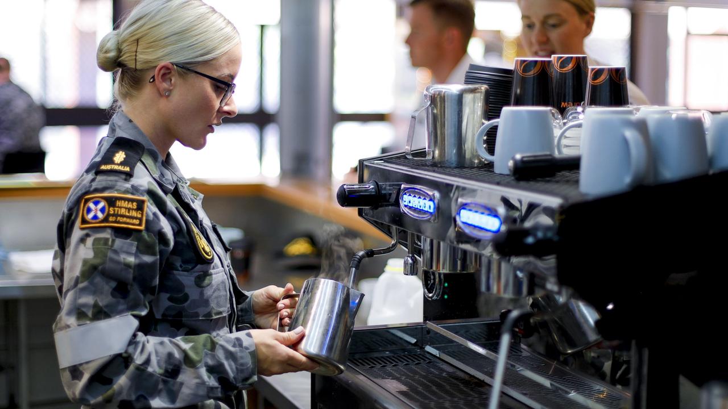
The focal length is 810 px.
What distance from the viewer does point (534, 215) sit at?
2.97 feet

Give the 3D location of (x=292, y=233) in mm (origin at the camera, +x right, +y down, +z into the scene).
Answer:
(-331, 133, 3771)

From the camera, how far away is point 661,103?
536 centimetres

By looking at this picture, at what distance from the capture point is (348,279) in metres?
1.25

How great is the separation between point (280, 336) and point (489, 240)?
0.35 metres

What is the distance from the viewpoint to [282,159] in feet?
18.4

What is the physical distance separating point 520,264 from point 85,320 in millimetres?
557

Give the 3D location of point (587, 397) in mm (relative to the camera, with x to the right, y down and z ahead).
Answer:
(314, 271, 1143)

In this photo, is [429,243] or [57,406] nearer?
[429,243]

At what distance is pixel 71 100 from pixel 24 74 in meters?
0.40

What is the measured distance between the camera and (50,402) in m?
3.29

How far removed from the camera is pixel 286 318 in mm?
1356

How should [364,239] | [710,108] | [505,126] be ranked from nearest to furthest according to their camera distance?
1. [505,126]
2. [364,239]
3. [710,108]

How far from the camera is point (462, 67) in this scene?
10.2ft

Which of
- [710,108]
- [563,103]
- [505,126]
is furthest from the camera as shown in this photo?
[710,108]

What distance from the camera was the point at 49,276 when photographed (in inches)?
115

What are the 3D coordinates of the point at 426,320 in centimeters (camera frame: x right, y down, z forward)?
(11, 21, 145)

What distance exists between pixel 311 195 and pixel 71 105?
129 inches

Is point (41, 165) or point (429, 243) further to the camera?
point (41, 165)

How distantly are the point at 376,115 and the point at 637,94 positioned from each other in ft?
16.5

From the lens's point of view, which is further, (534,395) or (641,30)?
(641,30)

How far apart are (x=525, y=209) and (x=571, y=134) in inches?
10.6

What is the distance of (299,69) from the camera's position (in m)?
5.58
